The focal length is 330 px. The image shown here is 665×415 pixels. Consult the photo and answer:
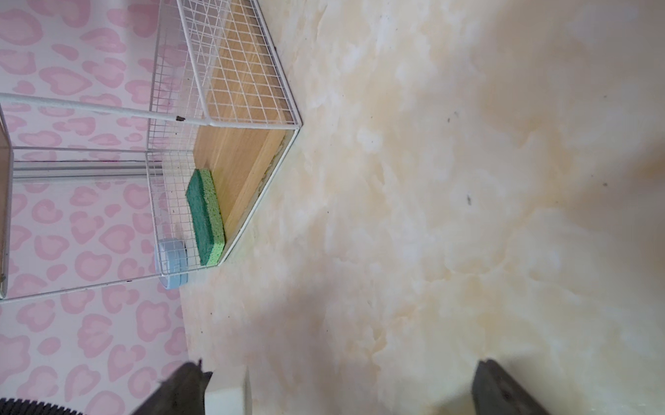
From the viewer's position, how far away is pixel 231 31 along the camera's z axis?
0.374 meters

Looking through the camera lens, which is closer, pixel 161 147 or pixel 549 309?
pixel 549 309

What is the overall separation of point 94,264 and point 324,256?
0.779 meters

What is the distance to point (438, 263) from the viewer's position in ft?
0.612

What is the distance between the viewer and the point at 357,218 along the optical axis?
0.242 meters

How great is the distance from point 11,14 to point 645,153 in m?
0.739

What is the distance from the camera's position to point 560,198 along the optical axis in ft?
0.441

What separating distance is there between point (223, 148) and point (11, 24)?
40.1 cm

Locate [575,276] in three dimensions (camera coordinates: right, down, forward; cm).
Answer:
(9.7, 2.5, 13.3)

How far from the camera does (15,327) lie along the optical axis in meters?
0.705

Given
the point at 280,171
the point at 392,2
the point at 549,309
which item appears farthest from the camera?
the point at 280,171

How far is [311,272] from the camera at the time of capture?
300 mm

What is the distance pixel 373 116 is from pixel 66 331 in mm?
864

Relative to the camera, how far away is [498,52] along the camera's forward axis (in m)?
0.149

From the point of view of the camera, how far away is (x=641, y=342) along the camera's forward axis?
11.8cm

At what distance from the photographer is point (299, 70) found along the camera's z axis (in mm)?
290

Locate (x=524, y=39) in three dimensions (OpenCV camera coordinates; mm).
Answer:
(83, -68, 140)

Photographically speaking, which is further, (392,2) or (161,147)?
(161,147)

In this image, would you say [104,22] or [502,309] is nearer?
[502,309]

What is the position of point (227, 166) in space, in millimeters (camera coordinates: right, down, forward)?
(-135, -50, 425)

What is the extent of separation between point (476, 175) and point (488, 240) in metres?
0.030

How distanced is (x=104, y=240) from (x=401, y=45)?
901 millimetres

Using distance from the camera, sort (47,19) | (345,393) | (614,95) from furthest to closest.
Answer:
(47,19), (345,393), (614,95)
